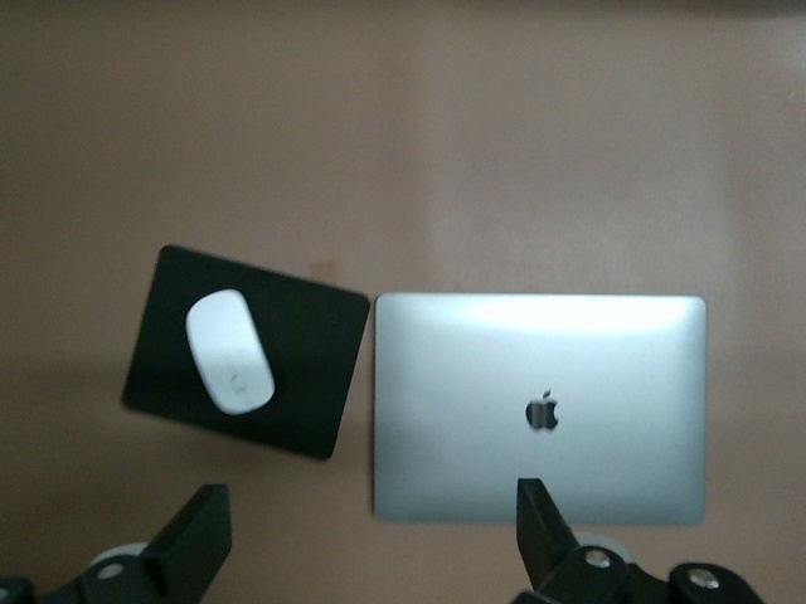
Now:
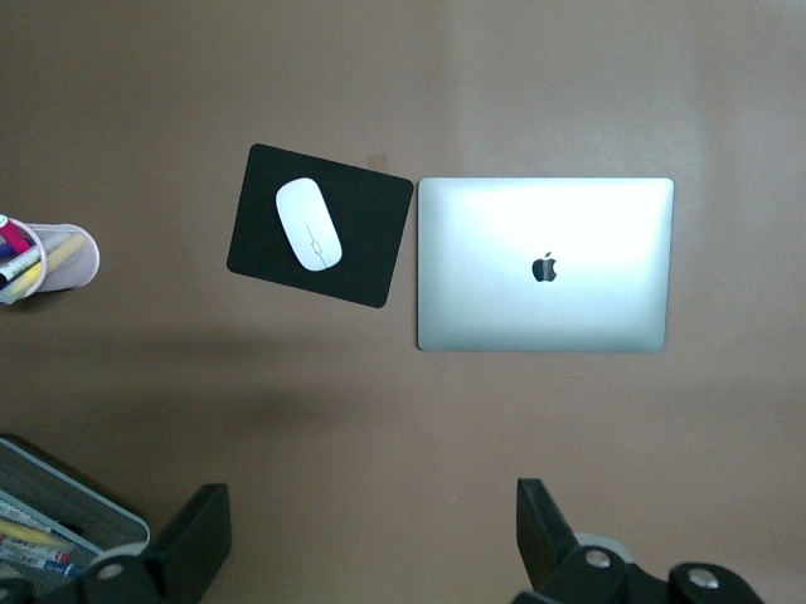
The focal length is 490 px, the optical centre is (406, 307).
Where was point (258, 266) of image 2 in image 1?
[163, 403]
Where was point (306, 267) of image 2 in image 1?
[225, 408]
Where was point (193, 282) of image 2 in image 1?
[74, 423]
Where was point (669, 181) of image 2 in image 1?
[699, 301]
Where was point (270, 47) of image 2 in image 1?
[190, 126]
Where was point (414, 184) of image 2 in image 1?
[371, 300]
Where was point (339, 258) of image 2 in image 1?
[269, 397]
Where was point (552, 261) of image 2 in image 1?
[552, 403]
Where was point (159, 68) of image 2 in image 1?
[47, 148]
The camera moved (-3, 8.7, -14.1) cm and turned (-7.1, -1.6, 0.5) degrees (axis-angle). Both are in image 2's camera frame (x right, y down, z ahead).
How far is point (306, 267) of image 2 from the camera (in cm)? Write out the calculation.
Match in image 1: (225, 408)
Lens distortion: small
With the camera's turn undone = (225, 408) rotated by (7.1, 1.6, -0.5) degrees = (244, 347)
Shift in y = 347 - 267 = 80 px
Pixels from centre = 347 - 307 = 40 px
Depth = (focal length * move down - pixels from centre * move ahead) / shift = (490 * 8.7 - 40 * (-14.1)) / 80 = (4263 - (-564)) / 80 = 4827 / 80 = 60.3 cm
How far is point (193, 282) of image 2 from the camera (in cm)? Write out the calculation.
Match in image 1: (74, 423)
Lens distortion: small
With the camera's turn undone = (74, 423) rotated by (7.1, 1.6, -0.5) degrees = (101, 362)
Shift in x = 101 - 193 = -92 px
Pixels from centre = 101 - 406 = -305 px
Depth = (focal length * move right - pixels from centre * move ahead) / shift = (490 * (-3) - (-305) * (-14.1)) / (-92) = (-1470 - 4300.5) / (-92) = -5770.5 / (-92) = 62.7 cm
